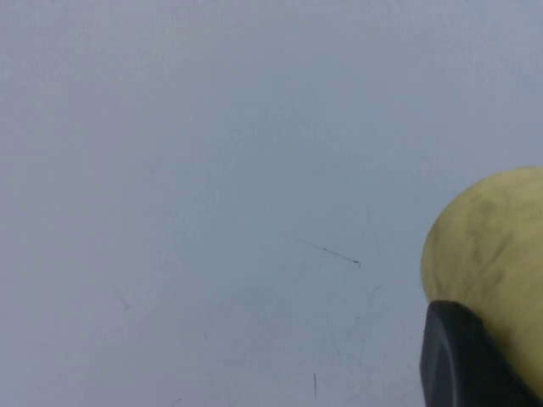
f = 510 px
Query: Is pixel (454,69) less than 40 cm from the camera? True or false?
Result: False.
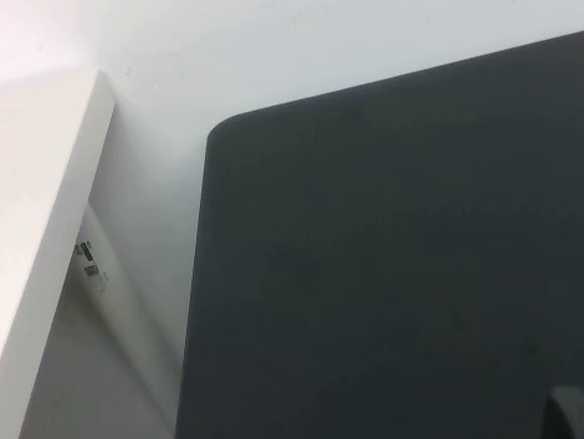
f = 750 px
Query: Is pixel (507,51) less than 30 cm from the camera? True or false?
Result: False.
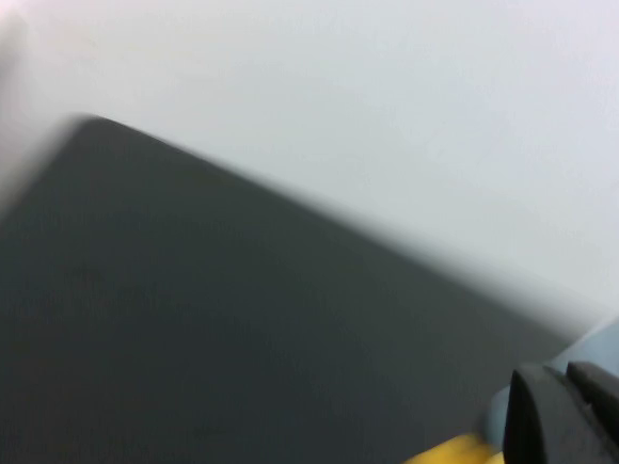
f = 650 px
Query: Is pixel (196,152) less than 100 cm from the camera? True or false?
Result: True.
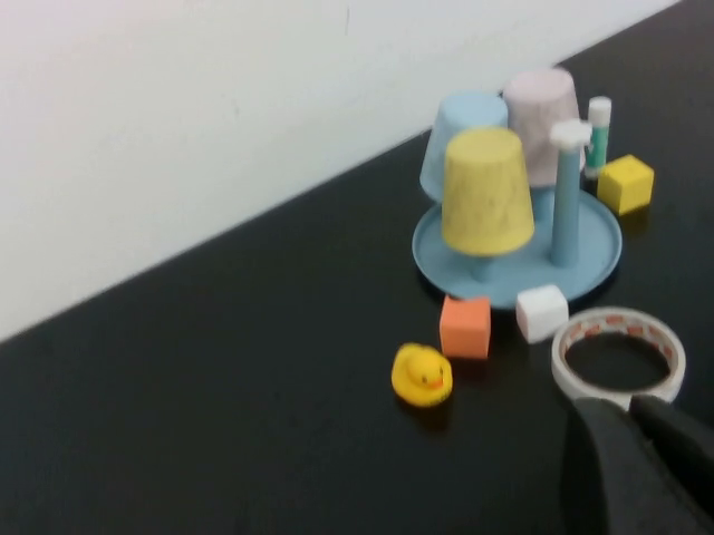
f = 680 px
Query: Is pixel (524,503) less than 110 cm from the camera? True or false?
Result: True.
